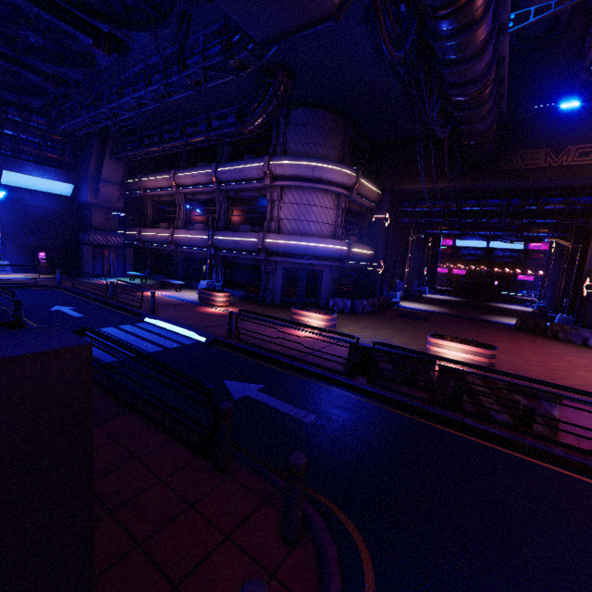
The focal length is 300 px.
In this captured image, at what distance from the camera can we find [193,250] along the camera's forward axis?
23328 mm

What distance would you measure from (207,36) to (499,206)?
21759mm

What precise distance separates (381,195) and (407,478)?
21.9 m

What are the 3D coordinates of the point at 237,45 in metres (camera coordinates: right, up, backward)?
(-1.96, 8.34, -9.87)

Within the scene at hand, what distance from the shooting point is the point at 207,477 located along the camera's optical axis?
4.48 metres

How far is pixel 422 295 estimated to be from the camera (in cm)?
3600

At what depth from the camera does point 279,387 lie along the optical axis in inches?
322

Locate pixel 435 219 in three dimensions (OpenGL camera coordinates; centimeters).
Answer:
(1214, 665, -2581)

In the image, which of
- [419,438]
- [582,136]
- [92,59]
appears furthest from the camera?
[582,136]

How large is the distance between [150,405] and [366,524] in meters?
4.72

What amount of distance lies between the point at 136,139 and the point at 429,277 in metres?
42.3

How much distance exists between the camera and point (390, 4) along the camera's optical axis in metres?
9.20

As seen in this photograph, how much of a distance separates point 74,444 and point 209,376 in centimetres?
653

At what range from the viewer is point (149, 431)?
17.9 feet

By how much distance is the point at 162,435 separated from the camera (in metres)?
5.38

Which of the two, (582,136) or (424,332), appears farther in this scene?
(582,136)

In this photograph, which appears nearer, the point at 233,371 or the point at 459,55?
the point at 233,371

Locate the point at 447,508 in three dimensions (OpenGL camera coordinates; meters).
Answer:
(2.32, -3.26, -4.55)

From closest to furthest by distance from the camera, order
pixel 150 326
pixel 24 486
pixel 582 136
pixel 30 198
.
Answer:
1. pixel 24 486
2. pixel 150 326
3. pixel 582 136
4. pixel 30 198

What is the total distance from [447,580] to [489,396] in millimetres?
4761

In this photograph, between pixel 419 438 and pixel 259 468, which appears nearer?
pixel 259 468

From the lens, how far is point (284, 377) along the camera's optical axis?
8828 millimetres

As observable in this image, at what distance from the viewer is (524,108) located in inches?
670
